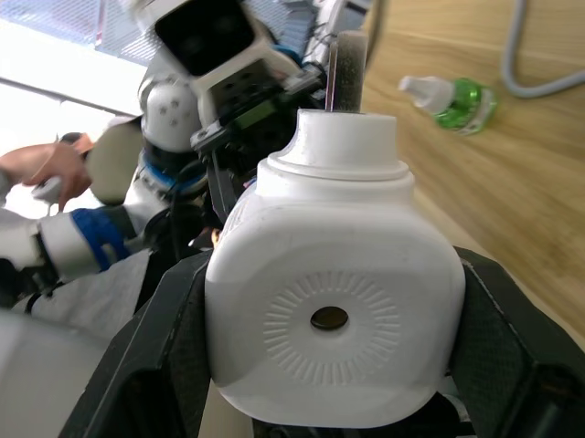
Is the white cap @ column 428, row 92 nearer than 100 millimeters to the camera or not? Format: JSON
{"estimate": false}

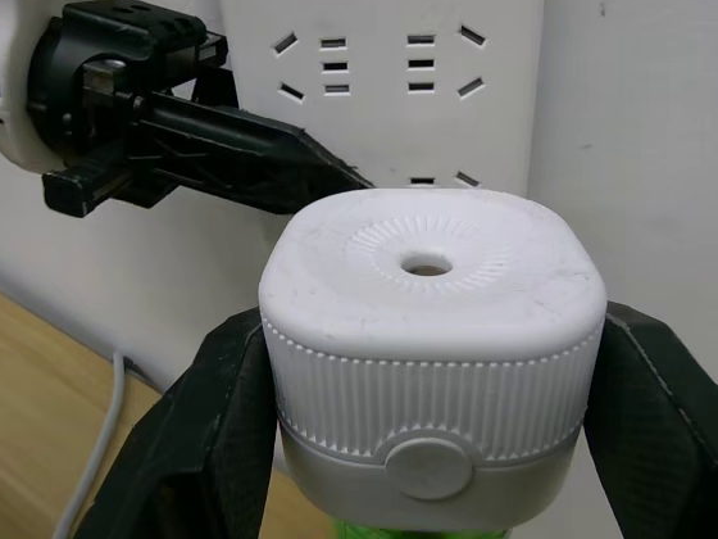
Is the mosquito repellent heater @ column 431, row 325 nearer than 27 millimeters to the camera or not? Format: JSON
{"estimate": false}

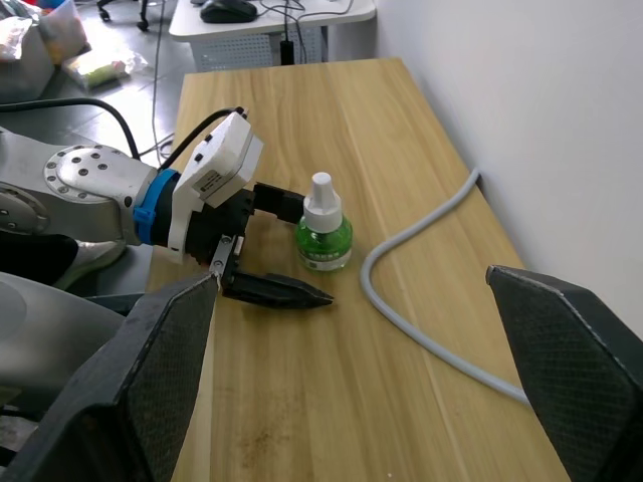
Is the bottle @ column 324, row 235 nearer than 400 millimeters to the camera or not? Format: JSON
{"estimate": true}

